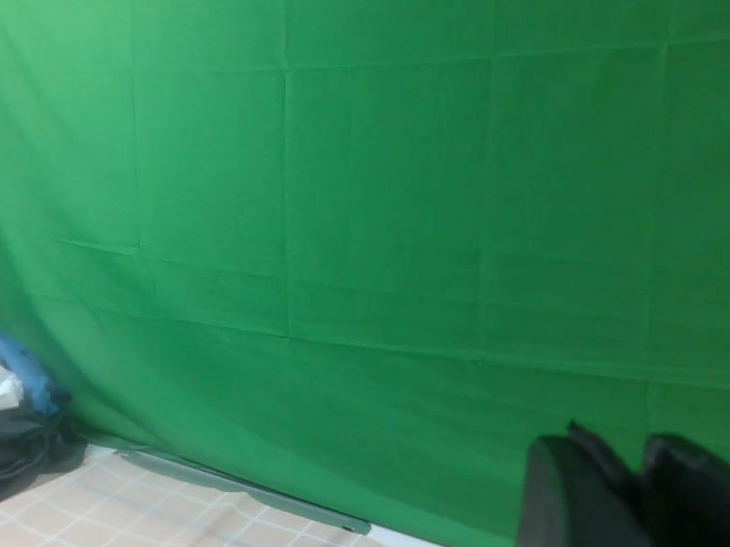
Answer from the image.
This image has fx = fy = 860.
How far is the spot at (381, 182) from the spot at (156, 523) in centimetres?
Best guess: 39.3 centimetres.
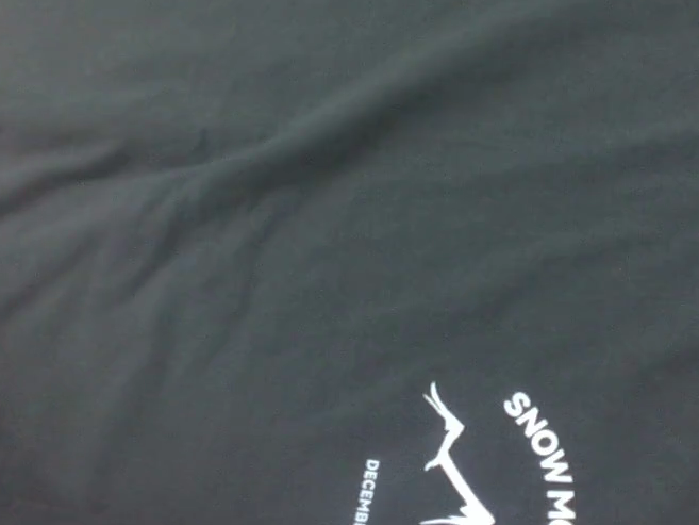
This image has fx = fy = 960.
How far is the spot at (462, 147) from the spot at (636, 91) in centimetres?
Best guess: 7.5 centimetres.
